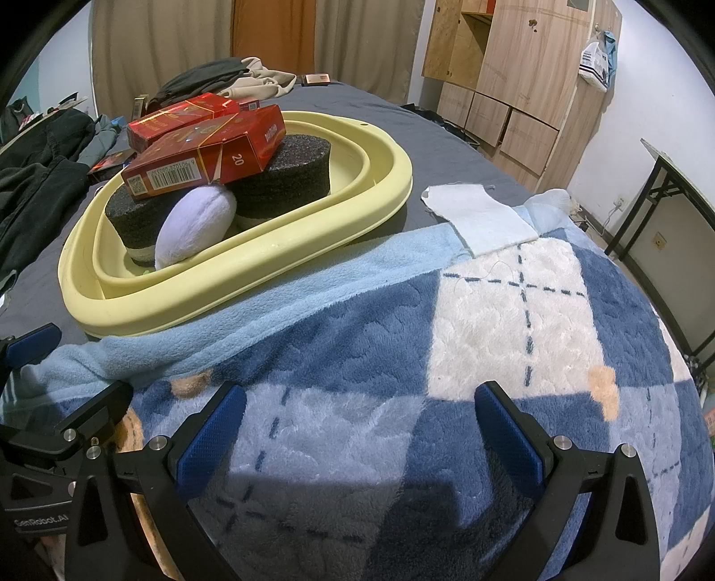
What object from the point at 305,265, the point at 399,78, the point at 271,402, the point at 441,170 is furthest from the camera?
the point at 399,78

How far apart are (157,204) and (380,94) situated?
6.987ft

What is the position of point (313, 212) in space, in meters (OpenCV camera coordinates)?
(-0.023, -0.045, 0.127)

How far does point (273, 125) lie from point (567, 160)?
1780mm

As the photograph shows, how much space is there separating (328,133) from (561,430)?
242 mm

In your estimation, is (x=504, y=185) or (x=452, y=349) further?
(x=504, y=185)

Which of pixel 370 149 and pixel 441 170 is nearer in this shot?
pixel 370 149

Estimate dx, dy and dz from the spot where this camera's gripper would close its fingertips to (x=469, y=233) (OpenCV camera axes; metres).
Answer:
(0.060, -0.078, 0.018)

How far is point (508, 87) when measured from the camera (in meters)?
1.083

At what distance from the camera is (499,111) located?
1227 millimetres

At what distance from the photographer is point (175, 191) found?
111 mm

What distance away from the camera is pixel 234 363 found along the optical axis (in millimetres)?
103

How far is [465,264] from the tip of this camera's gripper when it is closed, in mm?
77

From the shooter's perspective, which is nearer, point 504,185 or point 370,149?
point 370,149

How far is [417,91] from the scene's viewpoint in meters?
1.676

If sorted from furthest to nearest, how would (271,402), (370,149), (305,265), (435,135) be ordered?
(435,135), (370,149), (305,265), (271,402)

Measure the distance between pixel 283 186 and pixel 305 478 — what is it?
0.129 m

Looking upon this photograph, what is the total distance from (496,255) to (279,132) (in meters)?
0.139

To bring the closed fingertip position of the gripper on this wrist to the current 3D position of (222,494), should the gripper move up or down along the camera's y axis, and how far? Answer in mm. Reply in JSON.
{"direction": "down", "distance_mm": 30}

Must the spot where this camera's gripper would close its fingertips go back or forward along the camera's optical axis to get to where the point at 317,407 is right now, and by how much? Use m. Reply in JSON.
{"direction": "back", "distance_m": 0.036}

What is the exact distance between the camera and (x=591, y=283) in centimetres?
13.1

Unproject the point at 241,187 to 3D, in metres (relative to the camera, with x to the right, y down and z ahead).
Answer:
(-0.062, -0.060, 0.122)

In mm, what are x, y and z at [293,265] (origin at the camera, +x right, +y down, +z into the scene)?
(-29, -17, 114)

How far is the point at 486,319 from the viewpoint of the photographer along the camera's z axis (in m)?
0.113

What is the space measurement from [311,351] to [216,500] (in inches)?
2.79

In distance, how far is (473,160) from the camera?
0.771ft

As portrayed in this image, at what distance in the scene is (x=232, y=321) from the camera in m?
0.104
